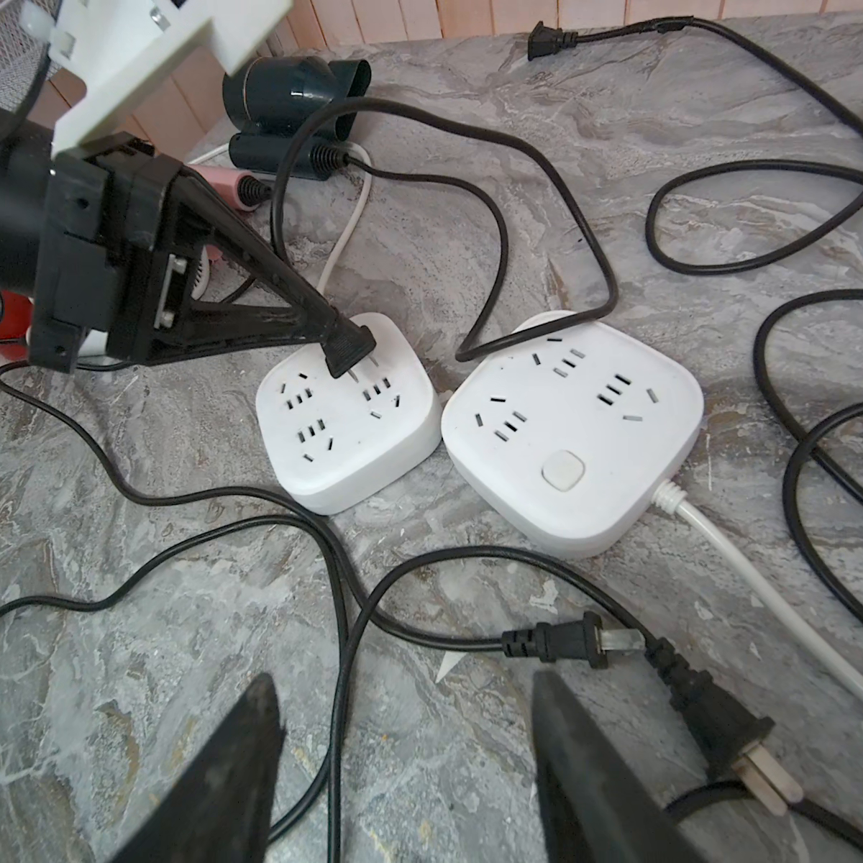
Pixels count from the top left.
Query: Placing cropped thumbnails of the black plug at (346,354) and the loose plug at (557,642) side by side in their original left-to-right order, which would be at the right end, the loose plug at (557,642) or the black plug at (346,354)?
Result: the loose plug
Query: Turned a quarter turn clockwise, would the black plug at (346,354) sit above the loose plug at (557,642) in the picture?
Result: yes
Query: Scanning this photo from bottom to top, which of the black plug at (346,354) or the loose plug at (557,642) do you reach last?
Result: the black plug
